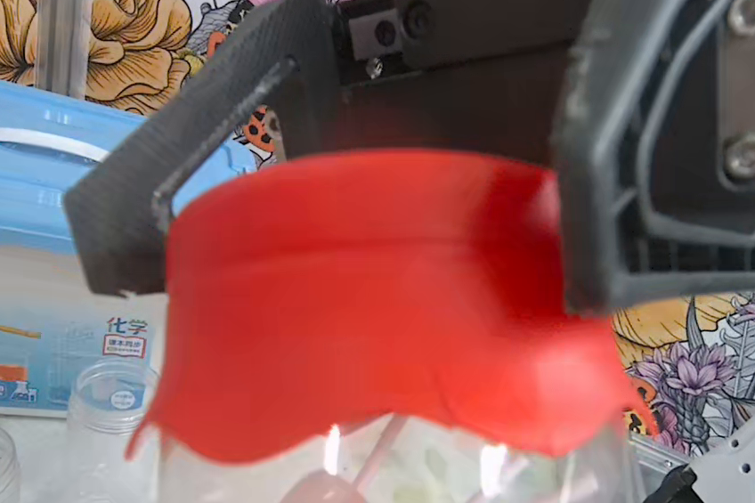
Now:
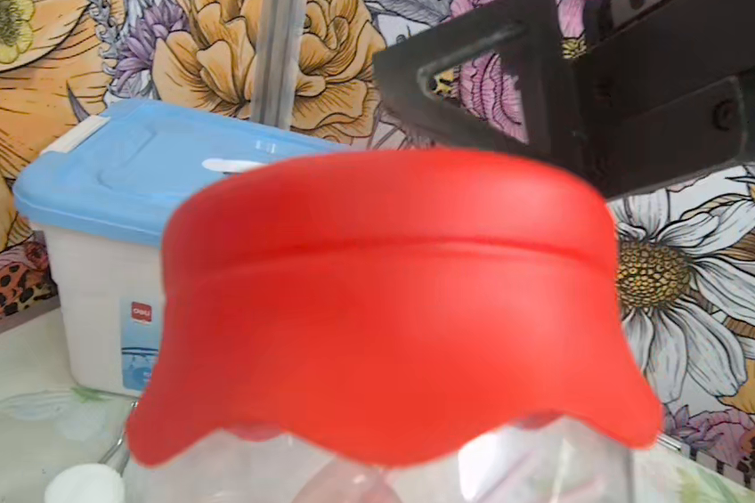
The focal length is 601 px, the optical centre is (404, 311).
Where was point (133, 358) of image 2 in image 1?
out of view
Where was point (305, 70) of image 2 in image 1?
[99, 35]
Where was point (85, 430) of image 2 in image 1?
out of view
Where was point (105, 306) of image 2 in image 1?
out of view
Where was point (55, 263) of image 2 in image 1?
out of view
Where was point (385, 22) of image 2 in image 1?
out of view
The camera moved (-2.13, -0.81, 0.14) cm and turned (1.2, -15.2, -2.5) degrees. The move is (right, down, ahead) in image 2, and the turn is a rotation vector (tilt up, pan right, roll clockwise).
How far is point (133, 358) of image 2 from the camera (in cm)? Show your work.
In image 1: out of view, so can't triangulate
Depth by eye ≈ 49.7 cm
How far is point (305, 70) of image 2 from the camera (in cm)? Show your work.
In image 1: (99, 35)
Lens distortion: small, but non-square pixels can throw off triangulation
Depth by eye ≈ 79.0 cm
